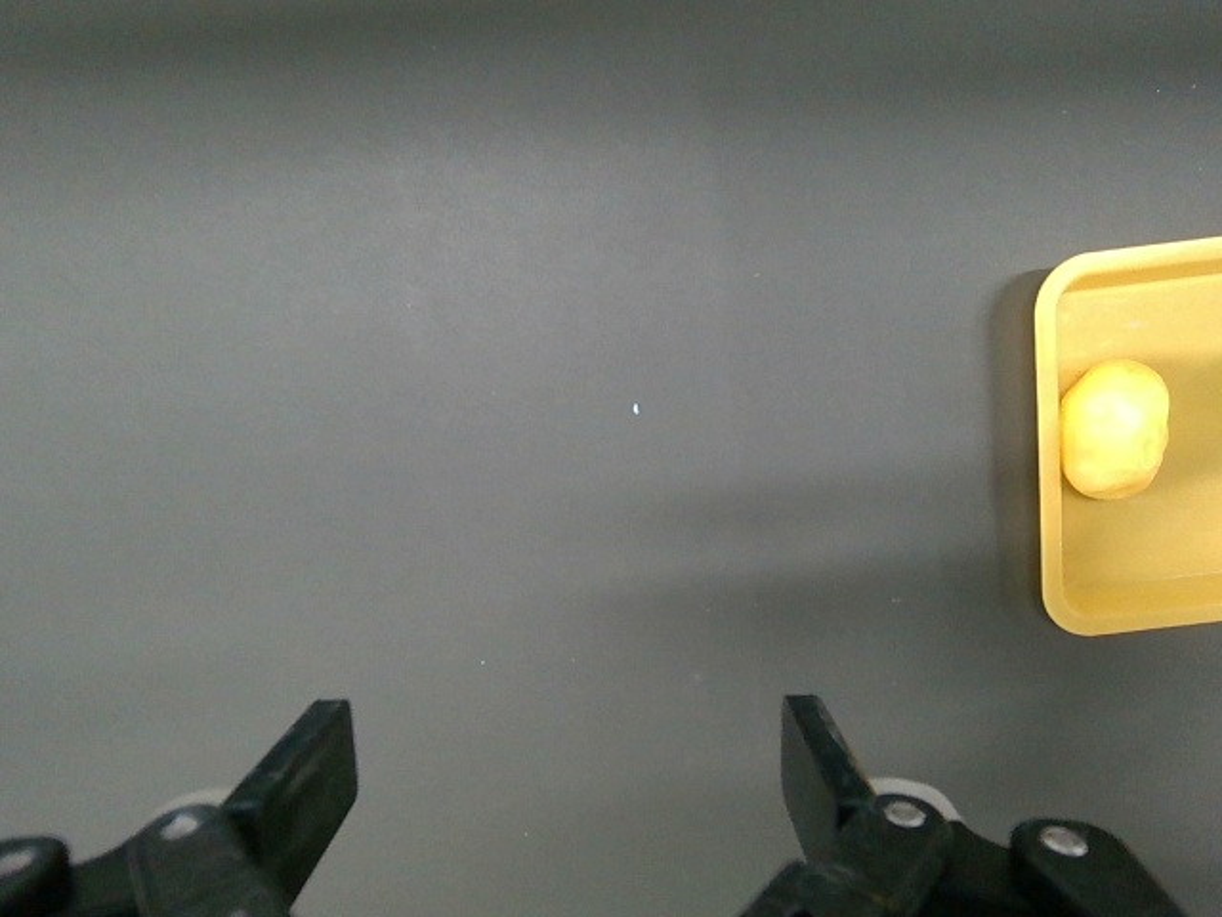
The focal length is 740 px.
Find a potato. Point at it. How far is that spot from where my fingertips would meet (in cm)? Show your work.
Where the fingertips would meet: pixel (570, 746), depth ~ 16.4 cm
Potato: pixel (1114, 411), depth ~ 47.6 cm
Forward = object depth - fingertip depth = 47.6 - 16.4 = 31.2 cm
Right of the fingertips ~ 33.3 cm
Down from the fingertips ~ -9.8 cm
Distance = sqrt(forward**2 + right**2 + down**2) = sqrt(31.2**2 + 33.3**2 + (-9.8)**2) = 46.7 cm
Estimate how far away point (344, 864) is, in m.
0.581
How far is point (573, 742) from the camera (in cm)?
56.5
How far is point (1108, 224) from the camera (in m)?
0.504
